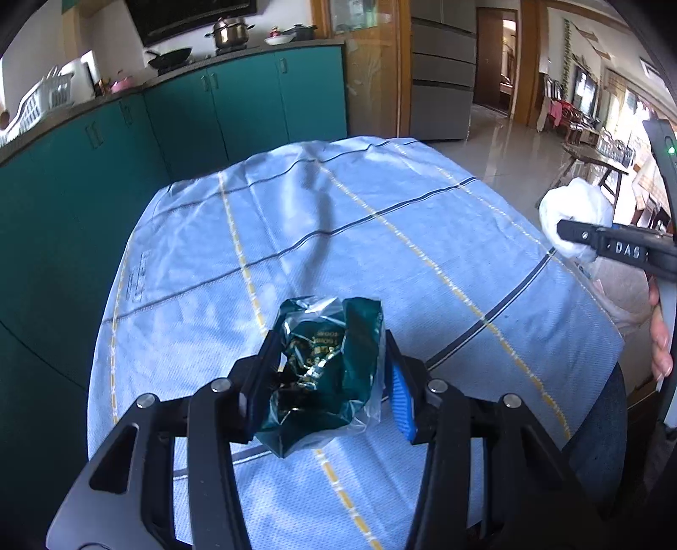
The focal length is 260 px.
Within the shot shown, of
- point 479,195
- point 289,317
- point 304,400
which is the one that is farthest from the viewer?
point 479,195

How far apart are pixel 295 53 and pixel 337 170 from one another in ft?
4.747

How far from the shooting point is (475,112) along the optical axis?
280.0 cm

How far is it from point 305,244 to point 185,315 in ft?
0.442

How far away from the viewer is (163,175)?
4.339 feet

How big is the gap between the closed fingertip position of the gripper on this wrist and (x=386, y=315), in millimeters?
80

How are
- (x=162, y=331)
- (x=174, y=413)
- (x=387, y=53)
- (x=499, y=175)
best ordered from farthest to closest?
(x=499, y=175) → (x=387, y=53) → (x=162, y=331) → (x=174, y=413)

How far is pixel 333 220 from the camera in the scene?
28.4cm

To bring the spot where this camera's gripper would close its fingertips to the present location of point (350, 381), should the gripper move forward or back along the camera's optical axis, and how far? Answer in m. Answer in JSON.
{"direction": "back", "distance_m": 0.041}

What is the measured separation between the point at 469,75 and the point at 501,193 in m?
1.069

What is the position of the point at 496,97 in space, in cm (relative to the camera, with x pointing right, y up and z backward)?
(318.5, 330.3, -328.4)

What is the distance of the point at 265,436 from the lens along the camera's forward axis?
0.275 feet

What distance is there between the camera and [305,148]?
401mm

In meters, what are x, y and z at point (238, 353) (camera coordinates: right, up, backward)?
(-0.067, -0.062, -0.181)

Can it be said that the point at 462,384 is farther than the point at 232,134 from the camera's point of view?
No

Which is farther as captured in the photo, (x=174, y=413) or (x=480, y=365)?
(x=480, y=365)

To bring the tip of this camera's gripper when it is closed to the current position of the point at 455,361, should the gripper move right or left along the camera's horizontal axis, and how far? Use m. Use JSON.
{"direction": "right", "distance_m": 0.092}

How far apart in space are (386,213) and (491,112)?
14.684ft

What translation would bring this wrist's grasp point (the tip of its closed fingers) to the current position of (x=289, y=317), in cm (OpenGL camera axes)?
(-1.7, 1.5, 1.7)

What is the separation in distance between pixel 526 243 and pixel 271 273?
29.1cm

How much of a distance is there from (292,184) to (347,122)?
1608mm

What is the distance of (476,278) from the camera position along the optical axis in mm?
212

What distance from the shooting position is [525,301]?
0.619 feet

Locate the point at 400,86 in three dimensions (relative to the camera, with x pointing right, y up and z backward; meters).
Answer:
(0.337, 0.867, -0.955)

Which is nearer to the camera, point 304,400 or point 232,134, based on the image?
point 304,400

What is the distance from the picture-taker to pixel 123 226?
2.597 ft

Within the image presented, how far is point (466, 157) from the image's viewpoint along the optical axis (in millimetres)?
1568
